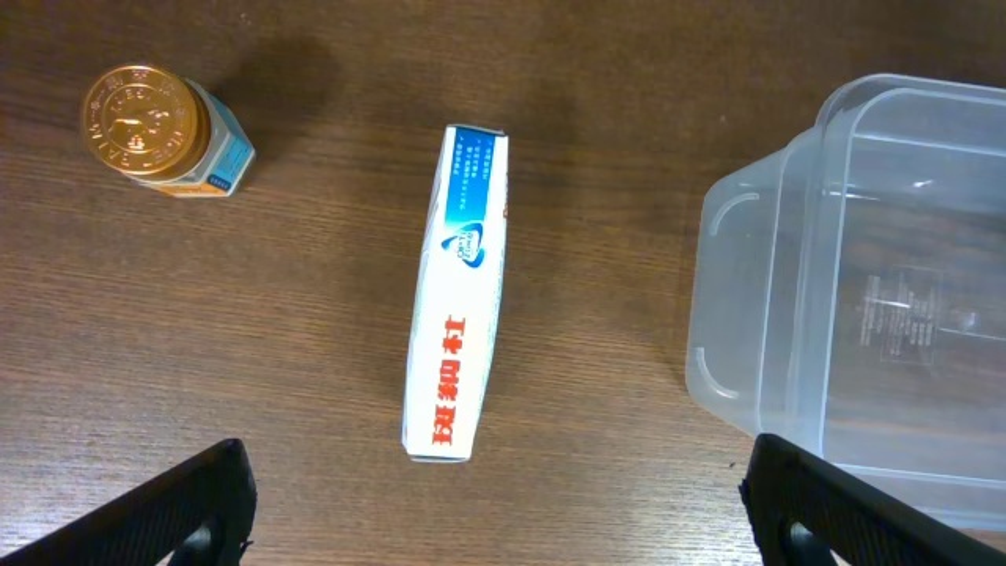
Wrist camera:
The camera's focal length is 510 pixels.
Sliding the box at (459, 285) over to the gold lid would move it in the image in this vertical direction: up.
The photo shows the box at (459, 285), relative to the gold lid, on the right.
